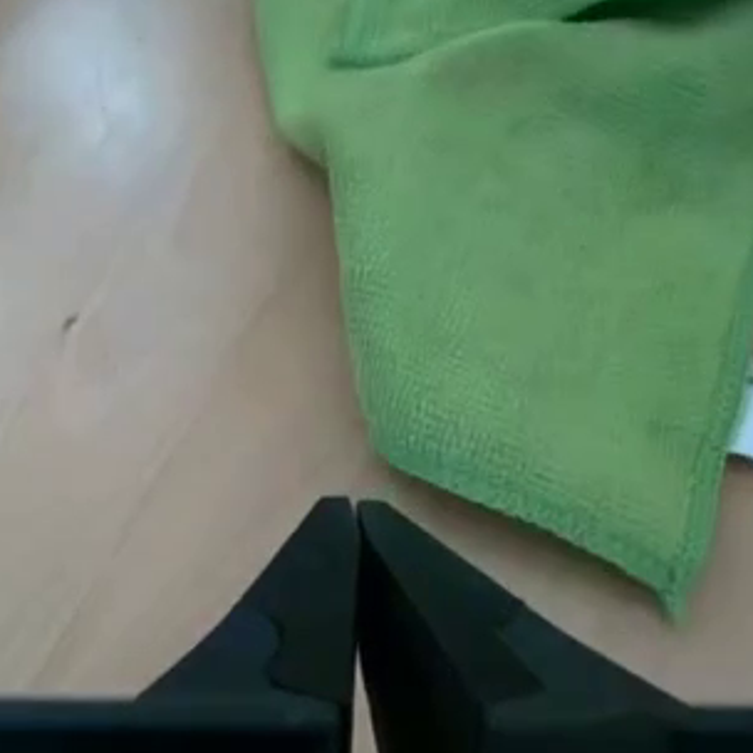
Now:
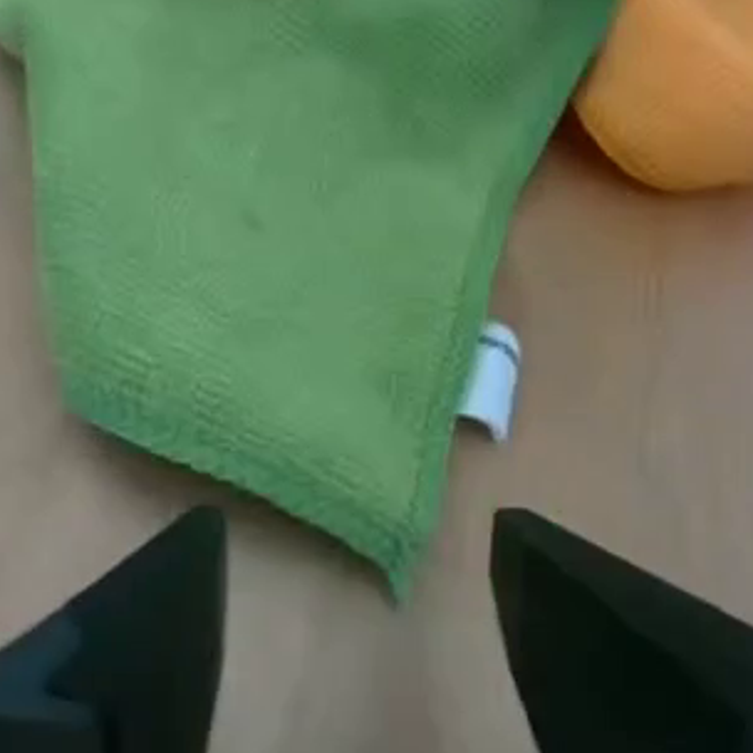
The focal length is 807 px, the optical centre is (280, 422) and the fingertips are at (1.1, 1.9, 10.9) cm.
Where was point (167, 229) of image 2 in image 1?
[451, 301]
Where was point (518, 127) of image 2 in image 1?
out of view
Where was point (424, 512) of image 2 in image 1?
[697, 544]
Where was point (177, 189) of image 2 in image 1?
[457, 265]
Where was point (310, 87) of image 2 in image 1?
[570, 158]
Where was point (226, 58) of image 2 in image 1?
[491, 139]
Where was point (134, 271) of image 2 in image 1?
[426, 340]
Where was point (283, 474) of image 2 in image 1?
[564, 510]
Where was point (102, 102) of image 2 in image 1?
[389, 197]
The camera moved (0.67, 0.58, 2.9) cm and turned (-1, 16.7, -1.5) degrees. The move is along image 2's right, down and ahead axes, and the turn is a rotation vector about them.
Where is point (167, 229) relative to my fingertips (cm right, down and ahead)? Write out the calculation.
Same point in image 1: (451, 301)
Lens distortion: small
With the camera's turn undone = (451, 301) rotated by (1, -16.7, 1.5) degrees = (217, 290)
Shift in y = 290 - 229 = 61 px
Pixels from centre = 290 - 422 = -132 px
Depth = (focal length * move down - pixels from centre * move ahead) / shift = (807 * 0.58 - (-132) * 2.9) / 61 = (468.06 - (-382.8)) / 61 = 850.86 / 61 = 13.9 cm
Right of the camera = (x - centre x) * depth / focal length = (167 - 280) * 13.9 / 807 = -1.9 cm
Down from the camera = (y - centre y) * depth / focal length = (229 - 422) * 13.9 / 807 = -3.3 cm
Offset = (right, down, depth) - fingertips = (-1.9, -3.3, 13.9) - (1.1, 1.9, 10.9) = (-3.0, -5.2, 3.0) cm
Would closing now pinch that exact spot? no
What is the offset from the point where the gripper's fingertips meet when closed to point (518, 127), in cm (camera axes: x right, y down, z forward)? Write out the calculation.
Same point in image 1: out of view, so can't triangulate
Depth by eye ≈ 17.2 cm
Right of the camera = (x - centre x) * depth / focal length = (518 - 280) * 17.2 / 807 = 5.1 cm
Down from the camera = (y - centre y) * depth / focal length = (127 - 422) * 17.2 / 807 = -6.3 cm
Offset = (right, down, depth) - fingertips = (5.1, -6.3, 17.2) - (1.1, 1.9, 10.9) = (4.0, -8.2, 6.3) cm
Would closing now pinch that exact spot? no
